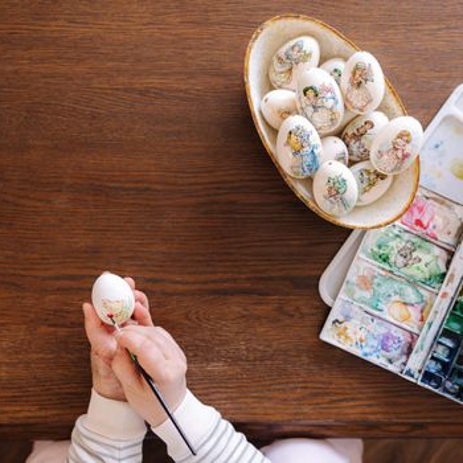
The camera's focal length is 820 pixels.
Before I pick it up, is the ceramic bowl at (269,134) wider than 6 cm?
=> Yes
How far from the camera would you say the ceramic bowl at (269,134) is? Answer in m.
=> 0.862 m
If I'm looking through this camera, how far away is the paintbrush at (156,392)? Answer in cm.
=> 81.2 cm
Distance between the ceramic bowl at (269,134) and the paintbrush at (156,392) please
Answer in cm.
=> 28.8 cm
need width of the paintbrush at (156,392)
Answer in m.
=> 0.007 m
